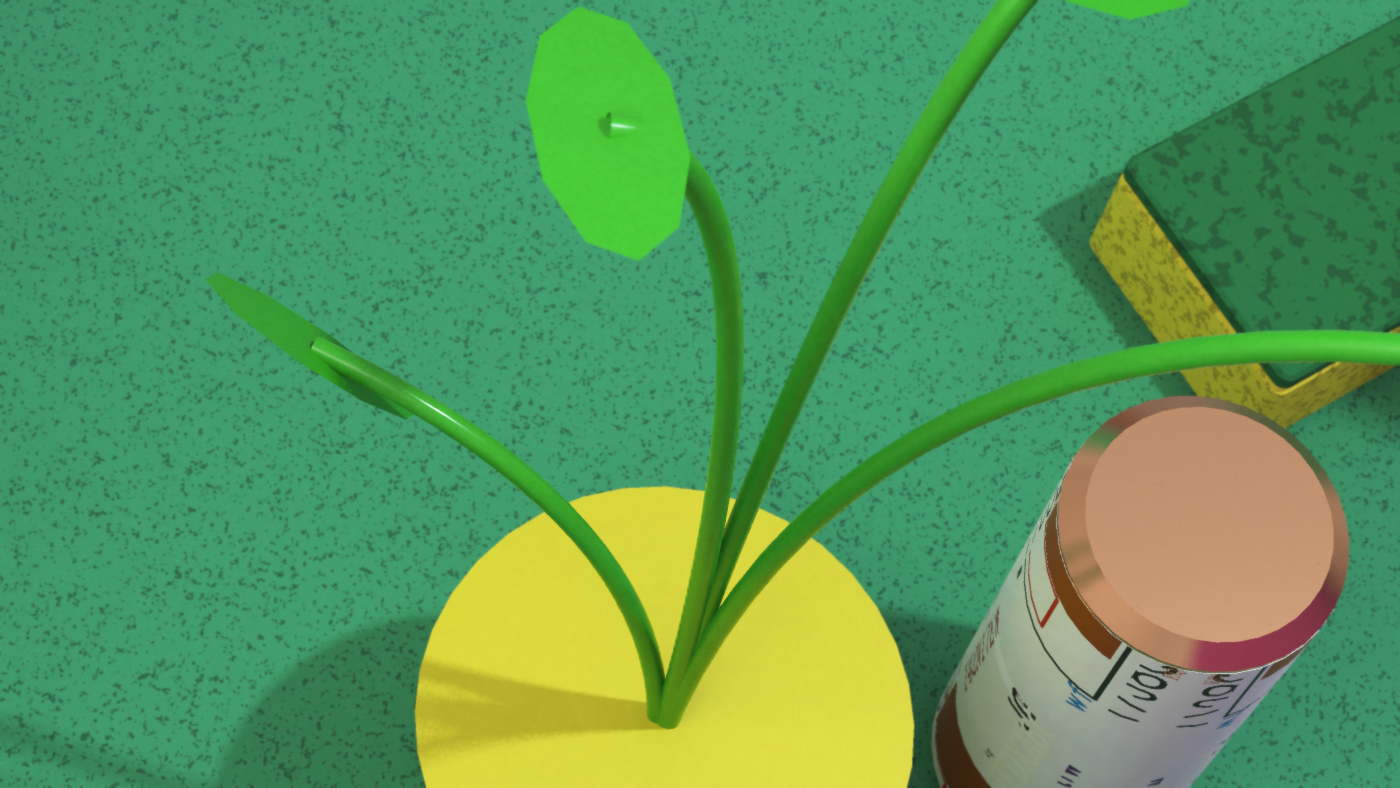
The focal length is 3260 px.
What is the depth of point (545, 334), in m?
0.726
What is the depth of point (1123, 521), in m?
0.575
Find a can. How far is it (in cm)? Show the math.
Position in the image: (1147, 605)
Edge pixels: (1019, 556), (1266, 692)
Span in the image = √((1266 − 1019)² + (692 − 556)²) = 282 px
Real span ≈ 5.2 cm
Depth = focal length × real span / span in the image = 3260 × 5.2 / 282 = 60.1 cm
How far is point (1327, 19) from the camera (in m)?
0.784
